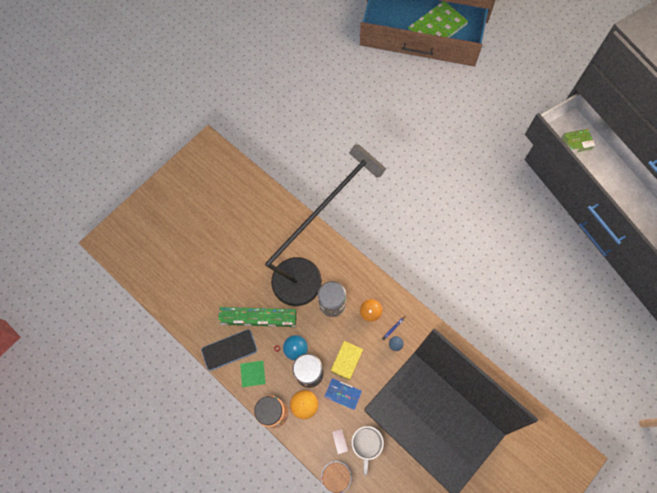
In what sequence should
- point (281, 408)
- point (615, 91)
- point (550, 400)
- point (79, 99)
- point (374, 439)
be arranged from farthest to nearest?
point (79, 99) → point (550, 400) → point (615, 91) → point (374, 439) → point (281, 408)

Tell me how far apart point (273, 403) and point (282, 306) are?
0.985 ft

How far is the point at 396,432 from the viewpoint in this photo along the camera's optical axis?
4.766ft

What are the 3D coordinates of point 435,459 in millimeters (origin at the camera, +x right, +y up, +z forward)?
(268, -532, 1429)

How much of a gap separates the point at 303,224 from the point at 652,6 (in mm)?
1302

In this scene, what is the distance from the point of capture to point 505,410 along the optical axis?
1353mm

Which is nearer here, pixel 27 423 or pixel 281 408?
pixel 281 408

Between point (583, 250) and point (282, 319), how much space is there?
1.379 meters

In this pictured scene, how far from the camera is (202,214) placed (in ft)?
5.508

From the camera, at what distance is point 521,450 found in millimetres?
1442

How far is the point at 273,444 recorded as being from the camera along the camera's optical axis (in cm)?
206.9

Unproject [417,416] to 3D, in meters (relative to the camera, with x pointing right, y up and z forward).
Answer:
(0.228, -0.434, 1.464)

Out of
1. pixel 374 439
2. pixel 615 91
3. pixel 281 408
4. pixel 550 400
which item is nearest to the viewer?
pixel 281 408

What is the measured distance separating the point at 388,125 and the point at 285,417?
4.849 ft

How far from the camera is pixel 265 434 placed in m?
2.082

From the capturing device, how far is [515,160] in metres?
2.422

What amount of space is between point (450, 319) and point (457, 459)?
83.0 centimetres

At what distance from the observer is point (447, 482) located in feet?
4.629

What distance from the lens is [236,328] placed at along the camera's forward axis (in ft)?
5.131

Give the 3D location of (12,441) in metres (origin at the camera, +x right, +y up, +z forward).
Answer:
(-1.156, -0.714, 2.095)

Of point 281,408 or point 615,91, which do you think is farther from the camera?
point 615,91

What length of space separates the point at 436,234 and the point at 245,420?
40.76 inches

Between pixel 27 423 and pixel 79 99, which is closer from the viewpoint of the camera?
pixel 27 423
